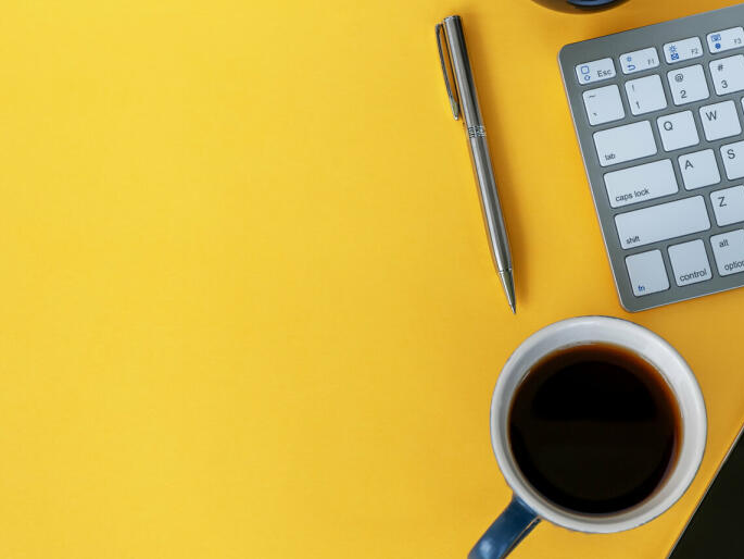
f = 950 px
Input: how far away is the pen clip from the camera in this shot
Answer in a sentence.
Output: The pen clip appears at a camera distance of 42.8 cm.
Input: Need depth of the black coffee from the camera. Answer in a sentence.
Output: Relative to the camera, the black coffee sits at a depth of 40.1 cm.
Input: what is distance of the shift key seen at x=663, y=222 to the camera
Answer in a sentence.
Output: The shift key seen at x=663, y=222 lies at roughly 40.6 cm from the camera.
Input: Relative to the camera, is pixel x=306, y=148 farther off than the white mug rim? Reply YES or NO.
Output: YES
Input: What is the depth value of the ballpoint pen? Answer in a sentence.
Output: The ballpoint pen has a depth from the camera of 41.8 cm.
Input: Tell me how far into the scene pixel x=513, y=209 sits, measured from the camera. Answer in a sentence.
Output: Pixel x=513, y=209 appears at a camera distance of 42.5 cm.
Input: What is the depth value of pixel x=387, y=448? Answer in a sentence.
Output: The distance between the lens and pixel x=387, y=448 is 42.6 cm.
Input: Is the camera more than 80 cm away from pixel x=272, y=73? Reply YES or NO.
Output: NO
